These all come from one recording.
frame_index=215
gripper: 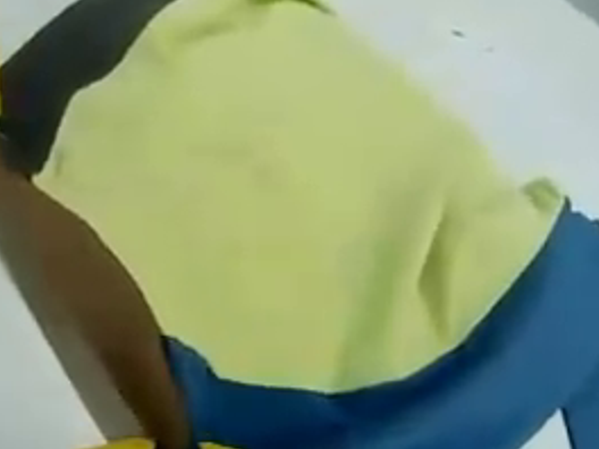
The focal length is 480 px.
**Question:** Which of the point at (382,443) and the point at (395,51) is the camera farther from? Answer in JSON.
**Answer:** {"answer": "point at (395,51)"}

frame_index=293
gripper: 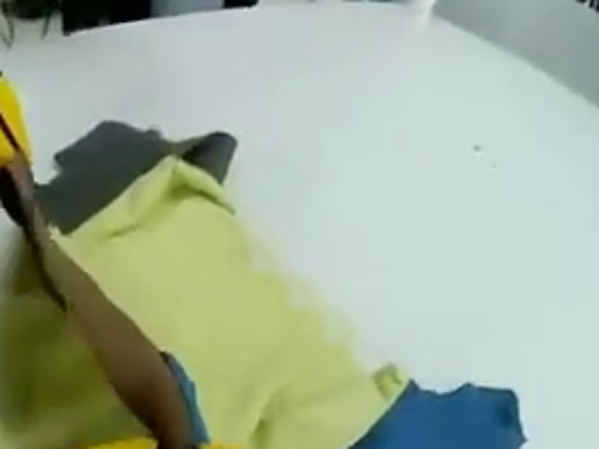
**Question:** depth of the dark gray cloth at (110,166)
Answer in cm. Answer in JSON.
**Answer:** {"answer_cm": 36.4}

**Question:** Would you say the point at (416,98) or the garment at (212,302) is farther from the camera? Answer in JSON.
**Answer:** {"answer": "point at (416,98)"}

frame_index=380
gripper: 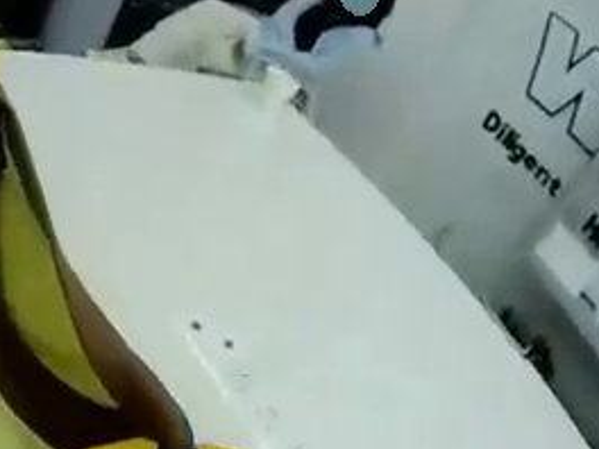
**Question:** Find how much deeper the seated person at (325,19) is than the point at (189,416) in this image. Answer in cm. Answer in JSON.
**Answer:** {"answer_cm": 155.9}

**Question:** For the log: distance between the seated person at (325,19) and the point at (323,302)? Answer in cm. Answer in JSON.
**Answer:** {"answer_cm": 164.3}

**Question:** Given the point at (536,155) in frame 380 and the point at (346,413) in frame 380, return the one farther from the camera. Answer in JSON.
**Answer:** {"answer": "point at (536,155) in frame 380"}

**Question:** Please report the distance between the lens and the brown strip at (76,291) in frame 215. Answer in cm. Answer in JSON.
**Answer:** {"answer_cm": 13.8}

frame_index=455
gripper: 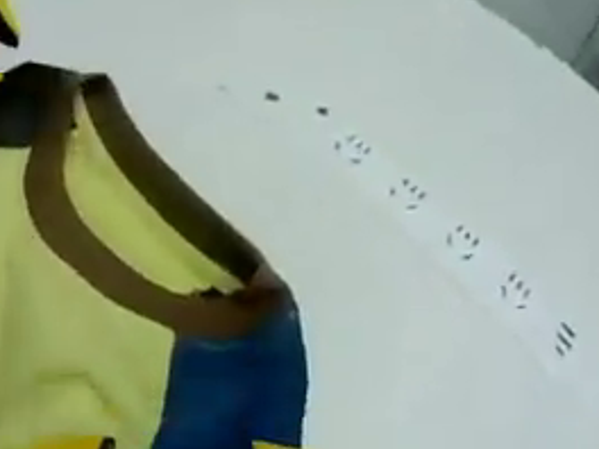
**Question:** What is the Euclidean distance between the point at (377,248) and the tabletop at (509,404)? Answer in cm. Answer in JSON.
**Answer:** {"answer_cm": 10.1}

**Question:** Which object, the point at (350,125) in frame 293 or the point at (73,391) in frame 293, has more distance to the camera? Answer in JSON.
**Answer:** {"answer": "point at (350,125) in frame 293"}

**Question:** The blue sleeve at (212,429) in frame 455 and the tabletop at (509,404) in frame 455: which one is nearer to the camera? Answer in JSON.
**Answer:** {"answer": "blue sleeve"}

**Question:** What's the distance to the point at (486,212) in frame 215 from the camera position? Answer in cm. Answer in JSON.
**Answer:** {"answer_cm": 19.8}

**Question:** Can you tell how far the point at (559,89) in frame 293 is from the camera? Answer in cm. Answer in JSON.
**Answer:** {"answer_cm": 89.6}

